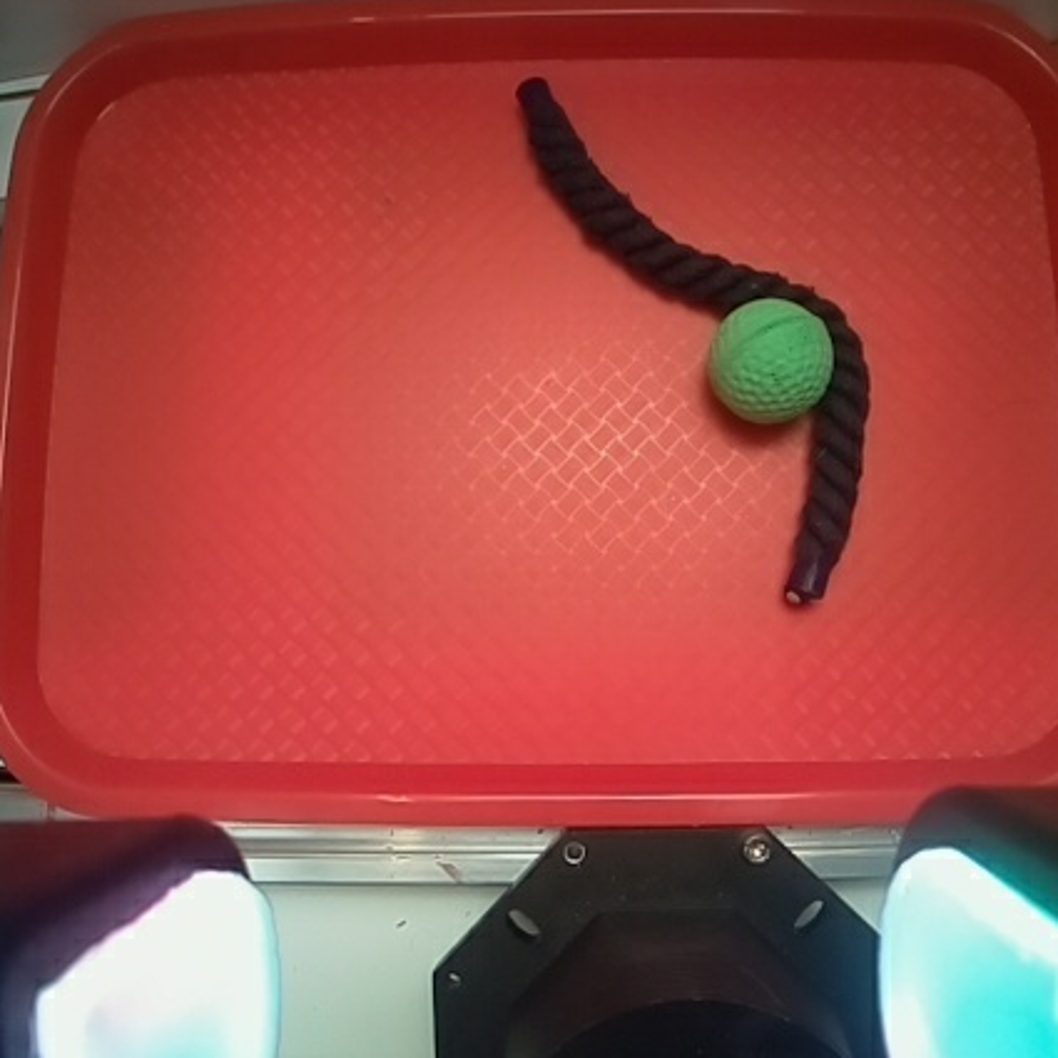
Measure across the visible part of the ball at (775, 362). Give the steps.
True size ≈ 4.0 cm
Endpoints: (710, 362), (832, 362)
Size in pixels = 832 - 710 = 122 px
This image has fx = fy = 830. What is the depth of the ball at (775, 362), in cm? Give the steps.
Depth = focal length * true size / size in pixels = 830 * 4.0 / 122 = 27.2 cm
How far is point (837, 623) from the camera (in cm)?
28.8
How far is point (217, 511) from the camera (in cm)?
29.8
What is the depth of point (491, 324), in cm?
30.3
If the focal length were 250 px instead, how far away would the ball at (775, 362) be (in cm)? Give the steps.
Depth = focal length * true size / size in pixels = 250 * 4.0 / 122 = 8.2 cm
